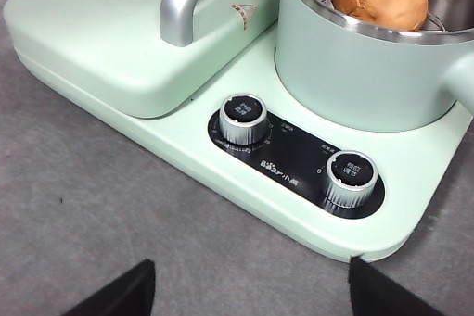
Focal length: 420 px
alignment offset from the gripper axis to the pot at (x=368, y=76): 8 centimetres right, 3 centimetres up
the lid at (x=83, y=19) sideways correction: 13 centimetres left
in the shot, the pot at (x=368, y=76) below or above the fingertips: above
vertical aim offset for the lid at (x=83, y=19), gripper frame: 6 centimetres up
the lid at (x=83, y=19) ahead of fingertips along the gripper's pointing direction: 23 centimetres
